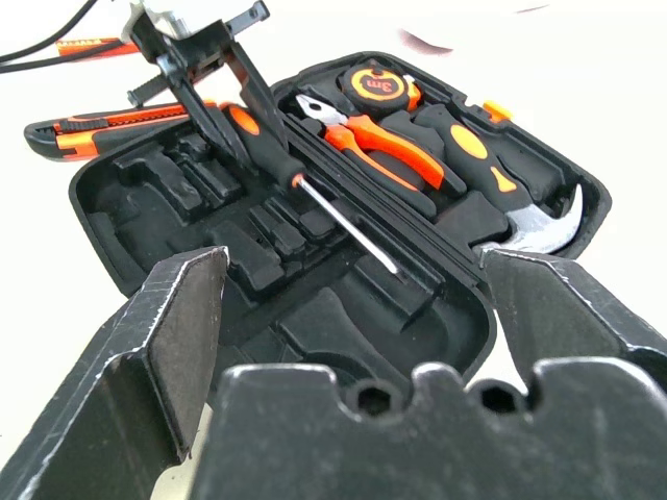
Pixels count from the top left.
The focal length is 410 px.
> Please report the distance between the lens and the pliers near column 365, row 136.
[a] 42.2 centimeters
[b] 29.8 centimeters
[b]
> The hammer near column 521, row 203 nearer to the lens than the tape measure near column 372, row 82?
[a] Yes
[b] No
[a]
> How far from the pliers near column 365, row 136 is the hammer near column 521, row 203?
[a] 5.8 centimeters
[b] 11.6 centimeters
[b]
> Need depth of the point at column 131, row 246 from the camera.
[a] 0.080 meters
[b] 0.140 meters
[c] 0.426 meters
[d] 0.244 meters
[d]
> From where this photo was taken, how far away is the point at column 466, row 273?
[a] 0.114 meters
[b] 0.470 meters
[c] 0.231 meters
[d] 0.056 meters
[c]
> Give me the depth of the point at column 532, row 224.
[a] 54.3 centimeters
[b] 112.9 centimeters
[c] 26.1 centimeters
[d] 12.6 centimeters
[c]
